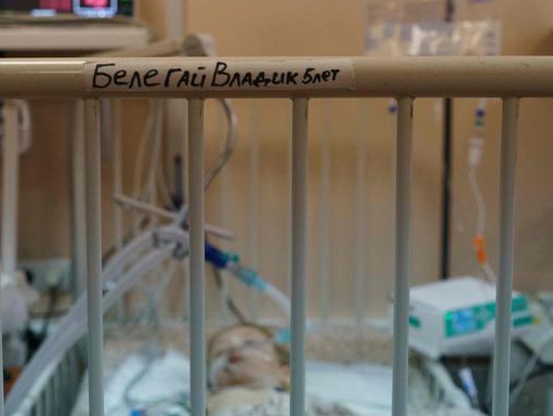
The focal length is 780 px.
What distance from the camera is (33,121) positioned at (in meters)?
2.23

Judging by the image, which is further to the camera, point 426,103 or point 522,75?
point 426,103

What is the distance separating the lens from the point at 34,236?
7.46 ft

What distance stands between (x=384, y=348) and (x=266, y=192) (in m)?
0.55

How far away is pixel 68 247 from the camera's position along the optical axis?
228 cm

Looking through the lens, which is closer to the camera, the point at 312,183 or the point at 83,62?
the point at 83,62

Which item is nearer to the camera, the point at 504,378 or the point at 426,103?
the point at 504,378

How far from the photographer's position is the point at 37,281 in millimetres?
2235

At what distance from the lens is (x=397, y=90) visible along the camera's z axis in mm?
718

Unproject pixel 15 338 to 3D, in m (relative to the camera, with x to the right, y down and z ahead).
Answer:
(-0.62, 0.31, 1.85)

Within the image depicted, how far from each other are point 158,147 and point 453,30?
87 centimetres

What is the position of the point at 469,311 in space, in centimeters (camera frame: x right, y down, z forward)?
(47, 25, 195)

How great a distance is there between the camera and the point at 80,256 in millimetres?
2209

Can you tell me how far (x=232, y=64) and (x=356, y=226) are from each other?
5.36 feet

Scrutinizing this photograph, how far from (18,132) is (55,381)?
2.09 feet

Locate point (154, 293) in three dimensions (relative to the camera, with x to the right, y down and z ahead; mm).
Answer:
(-342, 237, 2189)

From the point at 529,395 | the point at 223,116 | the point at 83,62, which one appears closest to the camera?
the point at 83,62

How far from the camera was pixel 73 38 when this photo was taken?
1861mm

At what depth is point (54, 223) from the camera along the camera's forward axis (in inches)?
89.4

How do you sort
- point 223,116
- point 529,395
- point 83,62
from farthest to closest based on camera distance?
point 223,116, point 529,395, point 83,62

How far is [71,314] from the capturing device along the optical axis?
146cm

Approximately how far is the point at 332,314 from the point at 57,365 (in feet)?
2.78

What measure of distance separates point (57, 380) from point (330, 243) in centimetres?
86
